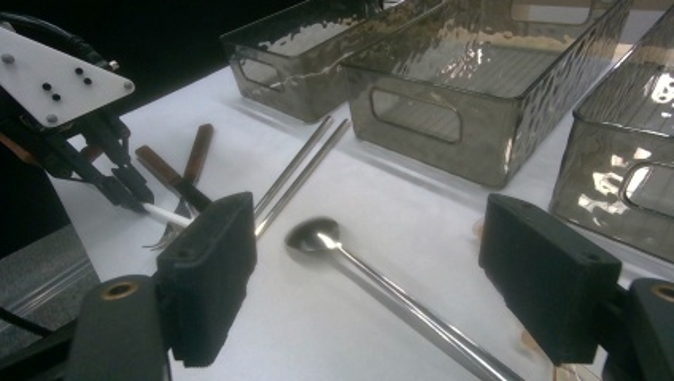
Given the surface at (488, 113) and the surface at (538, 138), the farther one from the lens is the surface at (538, 138).
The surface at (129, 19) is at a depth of 838 millimeters.
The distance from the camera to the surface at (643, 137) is 166 millimeters.
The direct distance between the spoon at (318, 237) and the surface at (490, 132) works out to 136 millimeters.
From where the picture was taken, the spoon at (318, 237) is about 243 millimeters away.
